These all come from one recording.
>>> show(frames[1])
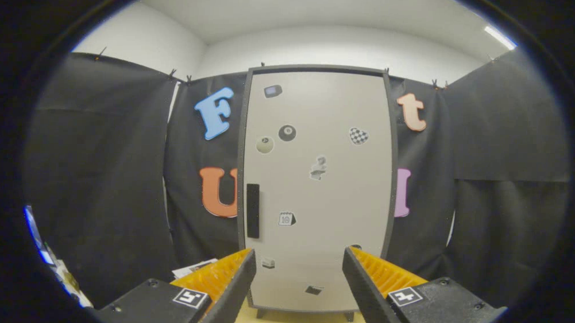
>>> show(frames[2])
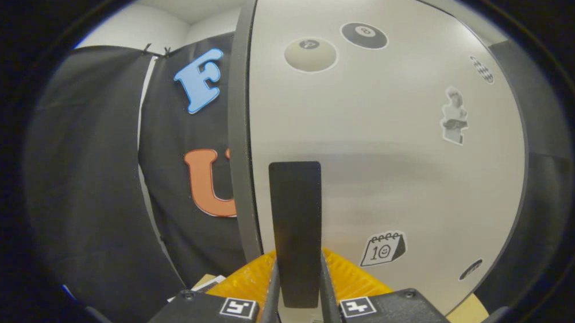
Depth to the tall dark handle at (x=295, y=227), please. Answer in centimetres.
approximately 11.2 cm

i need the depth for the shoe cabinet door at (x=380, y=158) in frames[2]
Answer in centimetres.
approximately 13.1 cm

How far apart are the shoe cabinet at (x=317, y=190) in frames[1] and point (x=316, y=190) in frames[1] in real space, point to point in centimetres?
approximately 0.3 cm

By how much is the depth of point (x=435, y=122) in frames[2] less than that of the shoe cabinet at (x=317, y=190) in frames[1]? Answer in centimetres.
29.8 cm

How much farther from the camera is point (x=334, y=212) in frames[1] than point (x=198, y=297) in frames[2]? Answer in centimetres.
35.9 cm

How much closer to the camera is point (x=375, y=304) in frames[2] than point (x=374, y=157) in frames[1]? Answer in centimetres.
36.8 cm

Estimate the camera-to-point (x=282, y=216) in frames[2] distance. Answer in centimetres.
approximately 11.3 cm

